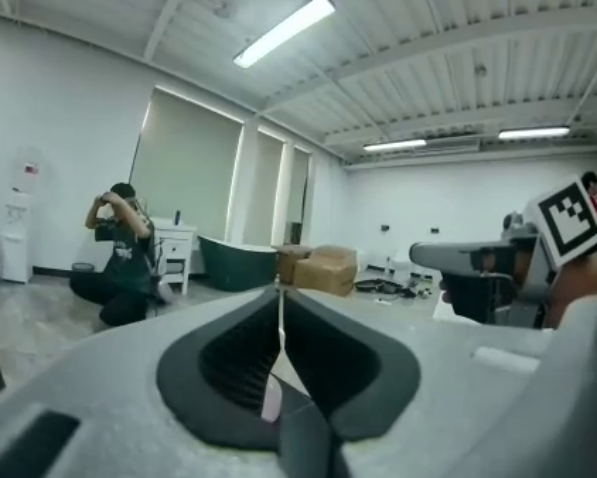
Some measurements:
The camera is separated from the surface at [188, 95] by 2.37 meters.
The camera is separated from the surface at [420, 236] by 4.55 meters.
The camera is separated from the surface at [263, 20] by 1.36 meters.
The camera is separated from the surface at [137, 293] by 1.45 meters.
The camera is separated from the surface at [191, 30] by 1.42 meters.
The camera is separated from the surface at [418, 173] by 4.41 meters.
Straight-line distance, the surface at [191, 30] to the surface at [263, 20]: 0.85 meters.
